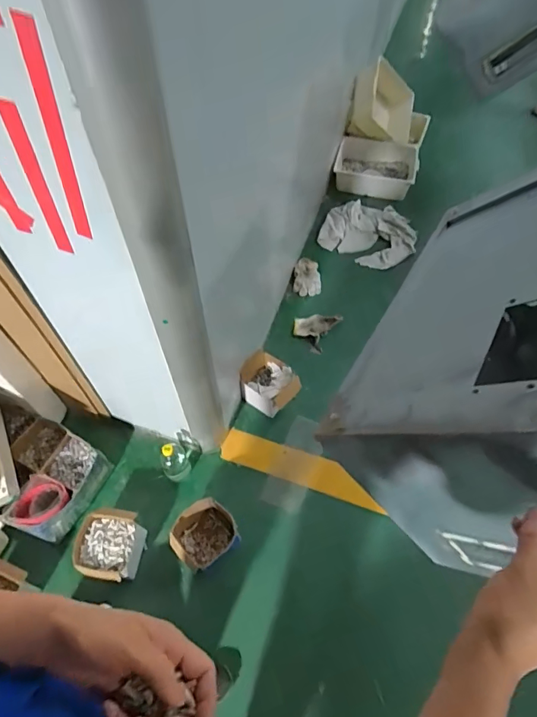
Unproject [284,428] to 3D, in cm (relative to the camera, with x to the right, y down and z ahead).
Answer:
(5.3, 22.5, 146.8)

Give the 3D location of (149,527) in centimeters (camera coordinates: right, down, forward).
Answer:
(-32.9, 47.0, 126.3)

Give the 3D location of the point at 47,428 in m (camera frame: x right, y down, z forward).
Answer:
(-0.658, 0.210, 1.355)

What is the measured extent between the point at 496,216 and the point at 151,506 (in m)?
1.116

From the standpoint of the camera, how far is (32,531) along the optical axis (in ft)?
3.810

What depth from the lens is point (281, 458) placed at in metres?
1.392

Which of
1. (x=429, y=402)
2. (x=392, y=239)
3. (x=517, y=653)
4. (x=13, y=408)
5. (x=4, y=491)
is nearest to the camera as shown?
(x=517, y=653)

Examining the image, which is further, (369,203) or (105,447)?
(369,203)

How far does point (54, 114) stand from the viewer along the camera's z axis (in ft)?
2.108

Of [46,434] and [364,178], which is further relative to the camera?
[364,178]

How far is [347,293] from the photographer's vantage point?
1.764 metres

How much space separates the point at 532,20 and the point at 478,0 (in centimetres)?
15.5

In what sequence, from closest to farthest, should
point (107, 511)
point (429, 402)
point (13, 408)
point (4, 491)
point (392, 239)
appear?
point (429, 402) < point (4, 491) < point (107, 511) < point (13, 408) < point (392, 239)

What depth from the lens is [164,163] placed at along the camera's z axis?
1.960 feet

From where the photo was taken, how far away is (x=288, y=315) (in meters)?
1.705

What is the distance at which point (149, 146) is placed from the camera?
0.585m

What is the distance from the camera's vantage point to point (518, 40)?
1.288m

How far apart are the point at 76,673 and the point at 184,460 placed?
1.047 m

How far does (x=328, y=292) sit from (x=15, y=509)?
4.120ft

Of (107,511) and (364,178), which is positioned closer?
(107,511)

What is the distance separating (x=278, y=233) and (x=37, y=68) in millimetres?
1269

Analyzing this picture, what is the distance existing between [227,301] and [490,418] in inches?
27.61

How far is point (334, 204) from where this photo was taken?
6.671 ft
